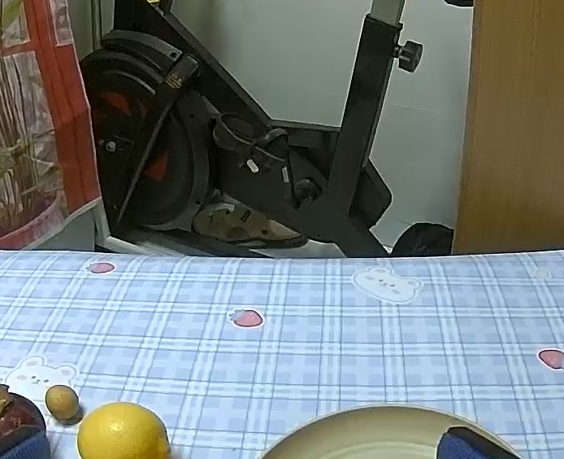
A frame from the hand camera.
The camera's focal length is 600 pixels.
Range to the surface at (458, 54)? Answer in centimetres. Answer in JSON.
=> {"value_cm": 124.1}
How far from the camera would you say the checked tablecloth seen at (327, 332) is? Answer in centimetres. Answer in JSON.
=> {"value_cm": 48.8}
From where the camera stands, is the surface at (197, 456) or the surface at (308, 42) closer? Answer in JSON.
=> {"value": "surface at (197, 456)"}
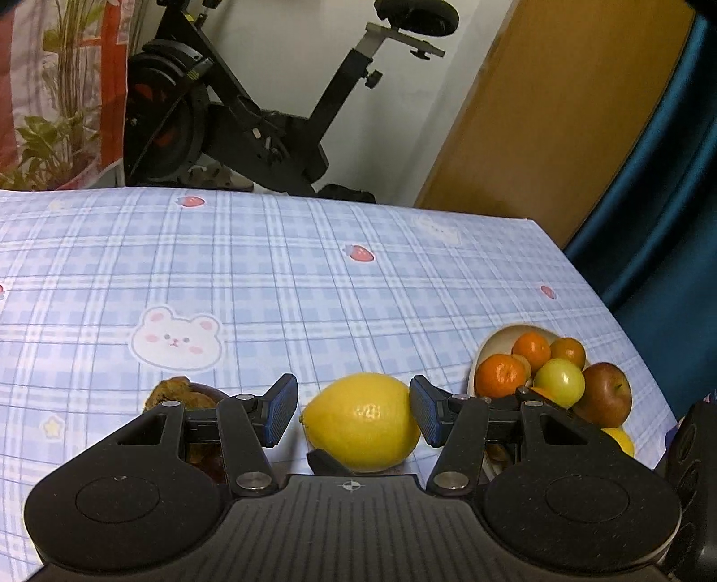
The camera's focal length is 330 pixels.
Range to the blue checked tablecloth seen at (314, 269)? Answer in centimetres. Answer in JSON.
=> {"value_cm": 28.8}
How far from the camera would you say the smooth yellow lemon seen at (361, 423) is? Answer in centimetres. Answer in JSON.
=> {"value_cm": 14.1}
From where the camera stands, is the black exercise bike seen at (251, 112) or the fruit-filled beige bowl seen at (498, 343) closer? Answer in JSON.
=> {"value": "fruit-filled beige bowl"}
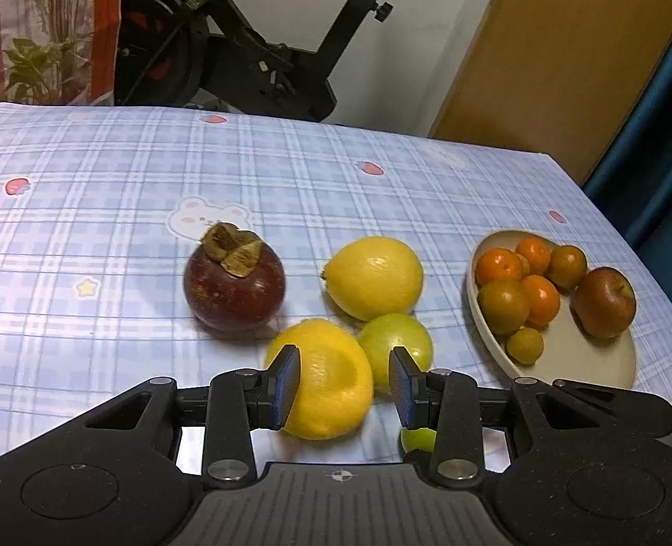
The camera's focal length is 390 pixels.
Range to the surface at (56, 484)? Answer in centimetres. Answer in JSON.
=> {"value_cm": 4.7}
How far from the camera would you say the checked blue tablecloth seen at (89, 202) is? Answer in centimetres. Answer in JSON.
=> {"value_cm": 26.4}
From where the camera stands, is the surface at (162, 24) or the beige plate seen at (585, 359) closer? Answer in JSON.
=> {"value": "beige plate seen at (585, 359)"}
